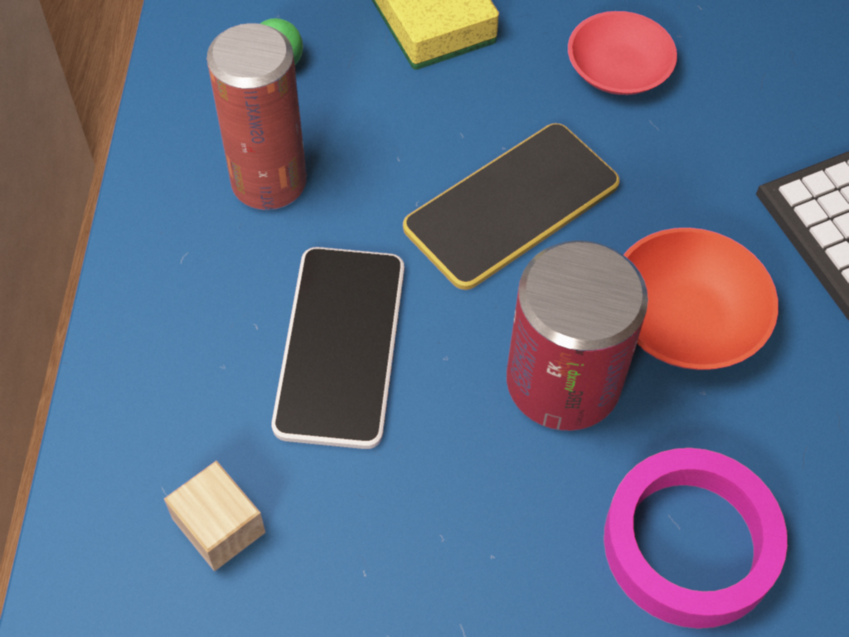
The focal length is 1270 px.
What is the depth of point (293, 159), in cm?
84.5
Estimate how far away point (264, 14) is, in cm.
97.6
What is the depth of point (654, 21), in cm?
97.8
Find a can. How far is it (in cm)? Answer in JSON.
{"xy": [574, 333], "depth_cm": 70.4}
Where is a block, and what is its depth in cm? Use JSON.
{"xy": [215, 515], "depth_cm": 72.7}
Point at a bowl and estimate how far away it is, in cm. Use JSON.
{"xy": [622, 52], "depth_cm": 95.5}
